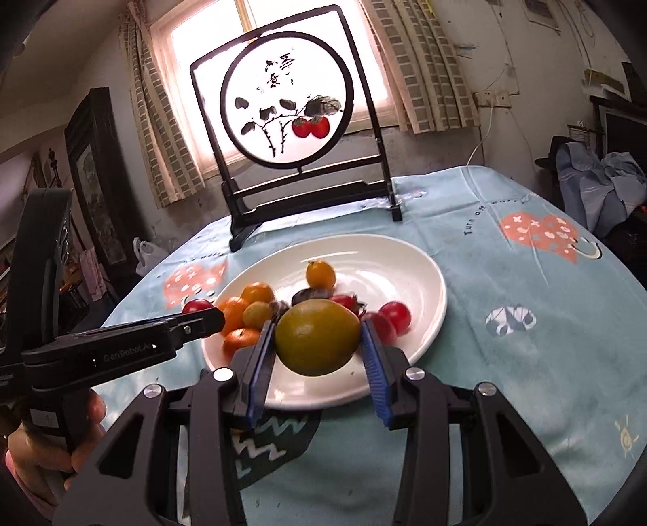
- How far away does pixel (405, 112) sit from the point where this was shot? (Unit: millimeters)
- 798 mm
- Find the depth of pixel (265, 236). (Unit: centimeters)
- 52.6 cm
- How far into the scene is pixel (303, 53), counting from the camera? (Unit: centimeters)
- 34.0 cm
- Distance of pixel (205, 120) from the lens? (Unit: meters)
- 0.442 m
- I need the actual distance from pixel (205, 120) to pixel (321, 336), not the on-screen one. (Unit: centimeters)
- 54.7 cm
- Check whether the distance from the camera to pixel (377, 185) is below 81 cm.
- yes
